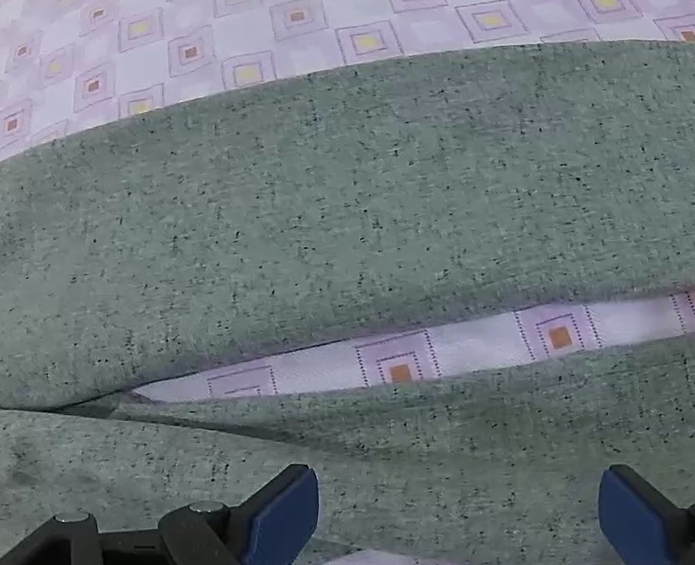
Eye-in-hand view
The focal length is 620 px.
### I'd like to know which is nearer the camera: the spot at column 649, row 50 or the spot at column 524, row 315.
Pretty sure it's the spot at column 524, row 315.

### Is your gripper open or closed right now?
My gripper is open, with a wide gap between its two fingers.

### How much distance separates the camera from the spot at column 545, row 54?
I'd estimate 0.336 m.

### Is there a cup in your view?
No, there is no cup in view.

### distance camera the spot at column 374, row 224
Looks like 0.316 m.

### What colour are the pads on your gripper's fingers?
The pads on my gripper's fingers are blue.

